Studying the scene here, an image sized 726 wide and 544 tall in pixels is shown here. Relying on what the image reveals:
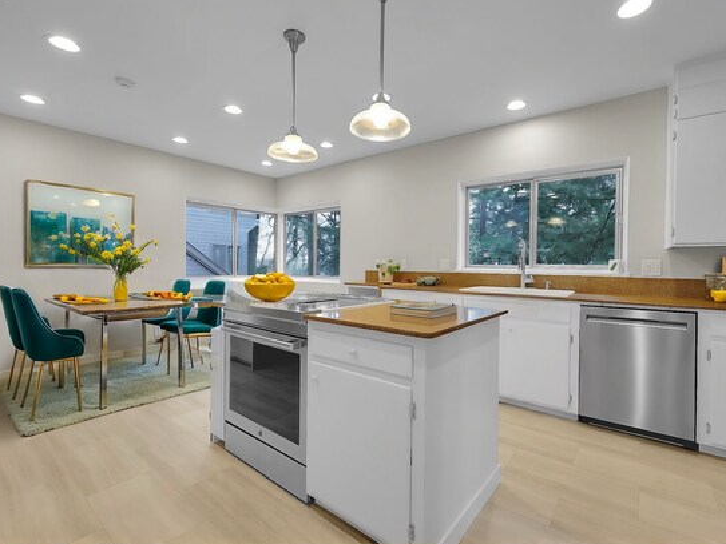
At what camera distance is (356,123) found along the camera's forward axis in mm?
1805

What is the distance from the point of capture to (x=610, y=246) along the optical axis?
115 inches

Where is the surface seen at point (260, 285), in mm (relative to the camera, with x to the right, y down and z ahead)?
(-551, 70, 1933)

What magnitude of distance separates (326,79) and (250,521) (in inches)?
106

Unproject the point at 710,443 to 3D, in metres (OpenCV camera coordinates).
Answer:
(1.99, 0.98, 1.99)

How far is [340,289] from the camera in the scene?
16.0 ft

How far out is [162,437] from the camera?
2.25 m

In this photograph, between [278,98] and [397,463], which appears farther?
[278,98]

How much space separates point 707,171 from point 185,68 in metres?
3.54

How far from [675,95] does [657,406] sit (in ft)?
6.68

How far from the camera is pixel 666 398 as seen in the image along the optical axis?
2110mm

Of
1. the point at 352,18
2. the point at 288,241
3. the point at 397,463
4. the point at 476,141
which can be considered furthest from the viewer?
the point at 288,241

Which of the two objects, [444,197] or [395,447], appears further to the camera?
[444,197]

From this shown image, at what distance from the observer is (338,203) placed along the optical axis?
16.1 ft

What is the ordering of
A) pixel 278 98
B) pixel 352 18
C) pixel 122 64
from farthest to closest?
pixel 278 98, pixel 122 64, pixel 352 18

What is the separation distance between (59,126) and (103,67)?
169cm

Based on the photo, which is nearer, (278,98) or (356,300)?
(356,300)

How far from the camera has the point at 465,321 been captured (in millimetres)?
1370

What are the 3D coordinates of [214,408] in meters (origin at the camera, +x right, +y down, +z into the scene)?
(-0.88, 0.81, 2.17)

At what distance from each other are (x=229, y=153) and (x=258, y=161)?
426mm

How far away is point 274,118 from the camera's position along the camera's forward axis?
3.36m

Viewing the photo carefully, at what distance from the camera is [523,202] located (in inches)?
133

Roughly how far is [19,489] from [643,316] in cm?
346
